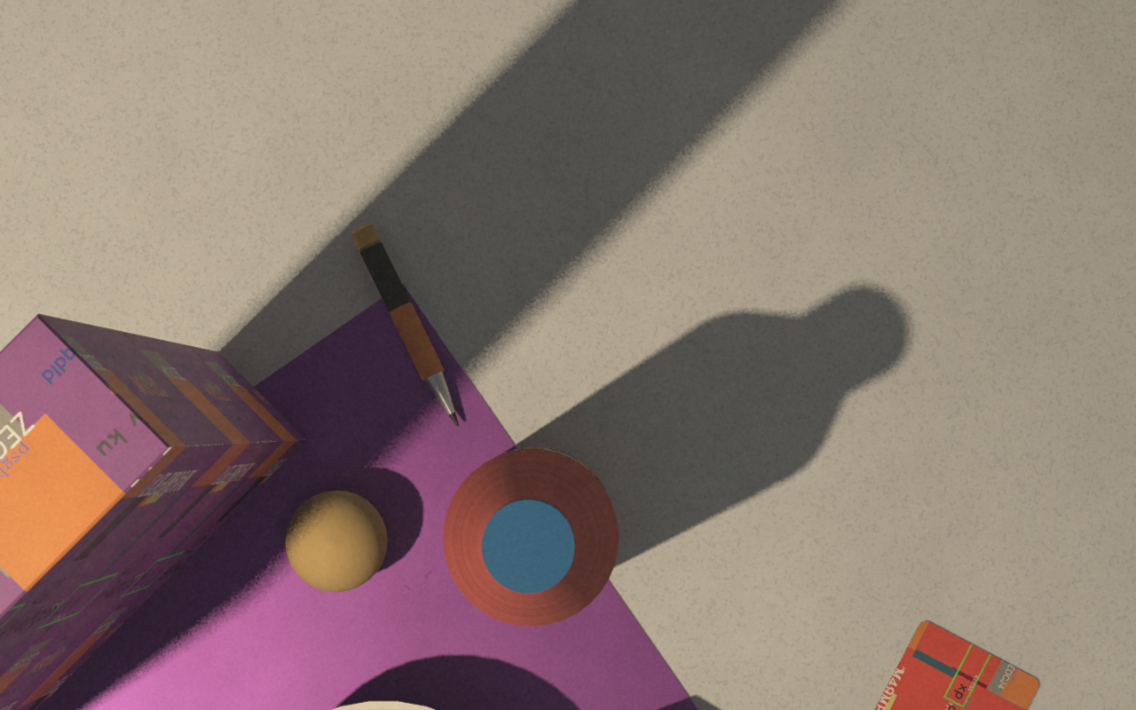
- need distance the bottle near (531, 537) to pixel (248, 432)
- 0.110 m.
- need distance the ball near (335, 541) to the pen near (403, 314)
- 0.097 m.
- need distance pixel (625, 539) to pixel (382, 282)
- 0.142 m.
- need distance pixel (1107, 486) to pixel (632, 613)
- 0.198 m.
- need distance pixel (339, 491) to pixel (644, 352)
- 0.135 m.
